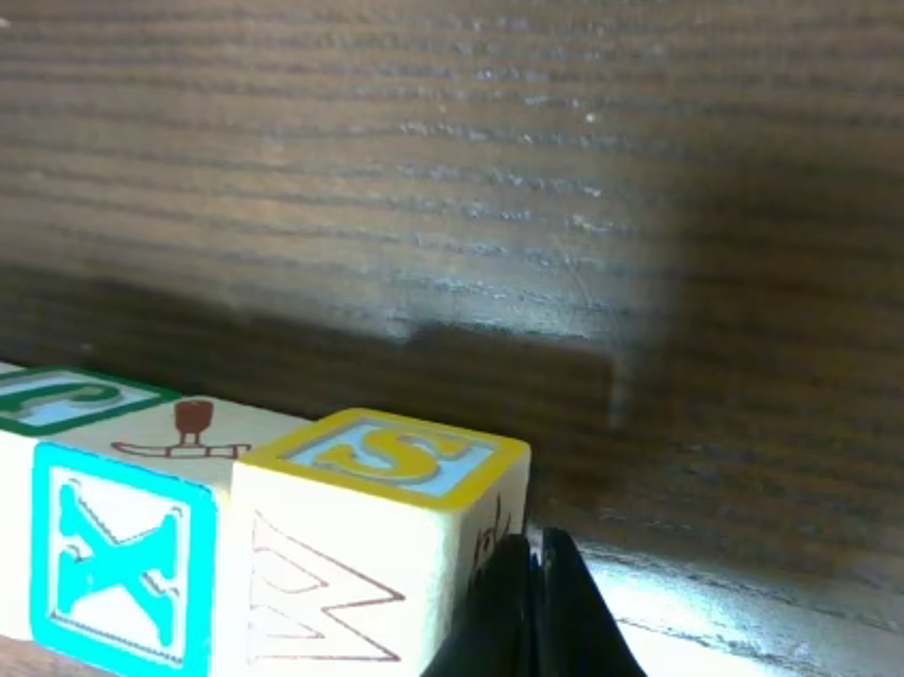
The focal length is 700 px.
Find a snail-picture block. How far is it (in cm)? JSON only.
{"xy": [379, 498], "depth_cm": 7.8}
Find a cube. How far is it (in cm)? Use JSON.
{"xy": [131, 470], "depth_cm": 8.8}
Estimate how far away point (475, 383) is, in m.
0.105
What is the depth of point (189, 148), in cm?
11.2
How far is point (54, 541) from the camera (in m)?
0.092
